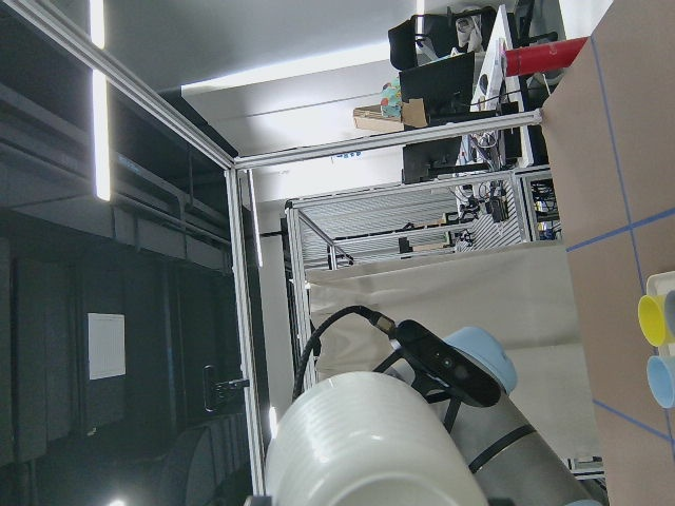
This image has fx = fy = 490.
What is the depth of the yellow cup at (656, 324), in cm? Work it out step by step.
True span ≈ 7.6 cm
Edges: (656, 295), (656, 346)
Apparent span = 346 − 295 = 51 px
Depth = focal length × true span ÷ apparent span = 490 × 7.6 ÷ 51 = 73.0 cm
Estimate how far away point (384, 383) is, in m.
0.18
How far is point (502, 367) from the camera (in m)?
0.43
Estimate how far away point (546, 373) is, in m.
1.81
